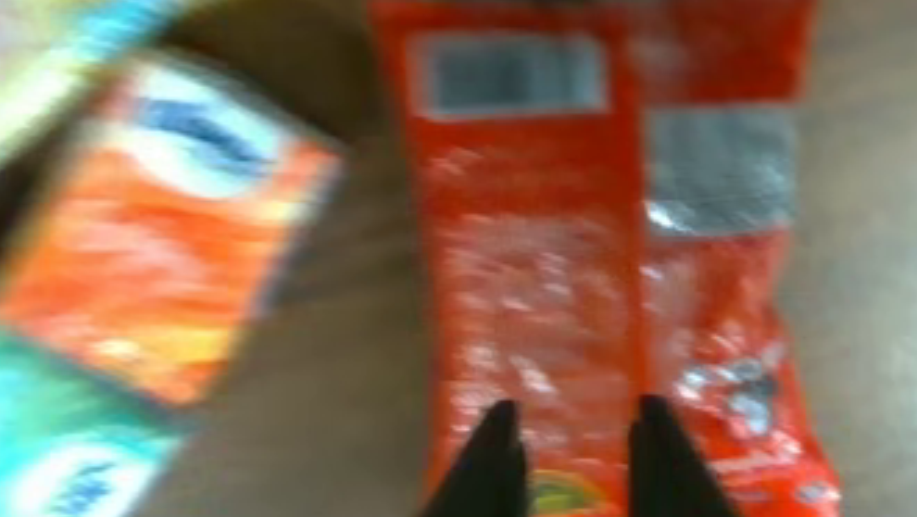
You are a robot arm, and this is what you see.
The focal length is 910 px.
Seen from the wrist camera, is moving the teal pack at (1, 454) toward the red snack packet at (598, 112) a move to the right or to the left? Right
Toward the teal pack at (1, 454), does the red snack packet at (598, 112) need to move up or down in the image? Down
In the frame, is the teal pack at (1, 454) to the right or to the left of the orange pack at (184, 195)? Left
